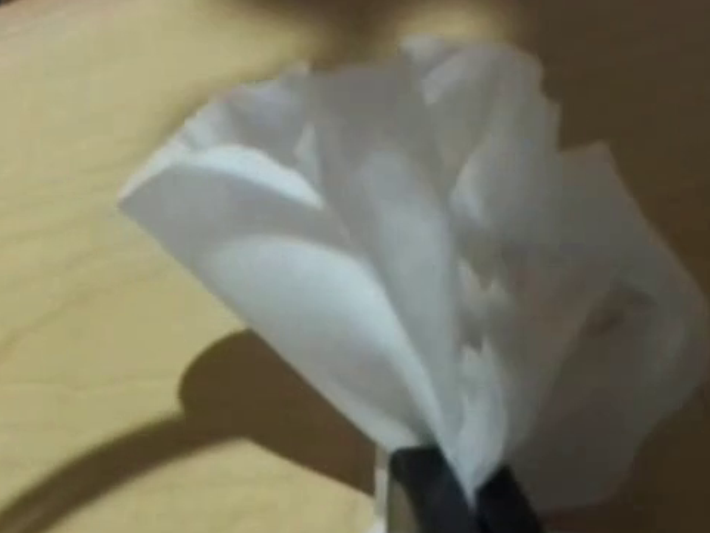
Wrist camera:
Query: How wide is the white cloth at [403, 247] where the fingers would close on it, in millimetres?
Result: Something like 53 millimetres.
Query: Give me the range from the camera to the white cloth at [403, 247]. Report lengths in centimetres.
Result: Roughly 15.3 centimetres from the viewpoint.
